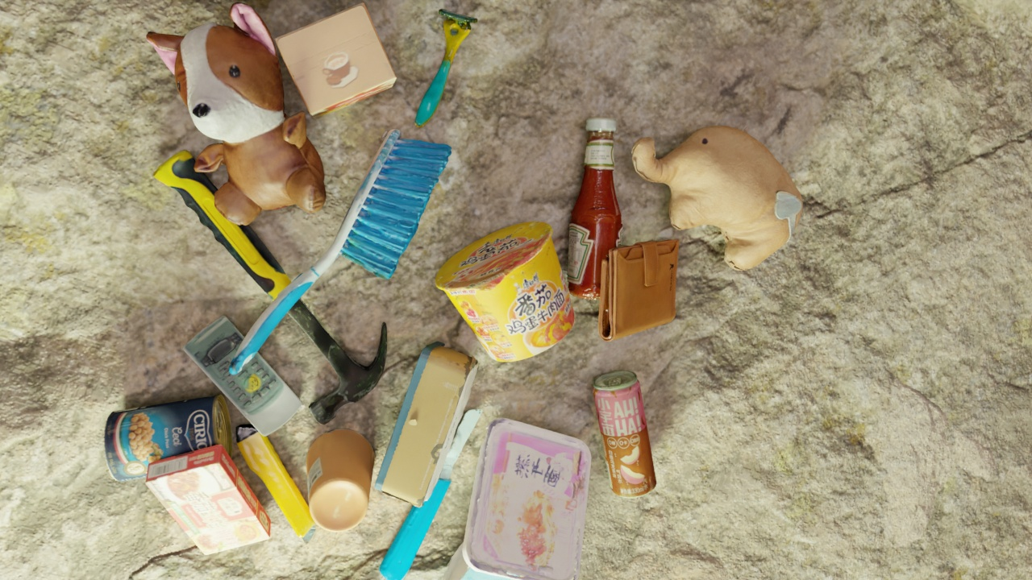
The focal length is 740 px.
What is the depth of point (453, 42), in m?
0.790
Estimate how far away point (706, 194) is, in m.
0.825
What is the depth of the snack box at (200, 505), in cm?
78.5
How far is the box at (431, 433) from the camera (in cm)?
82.6
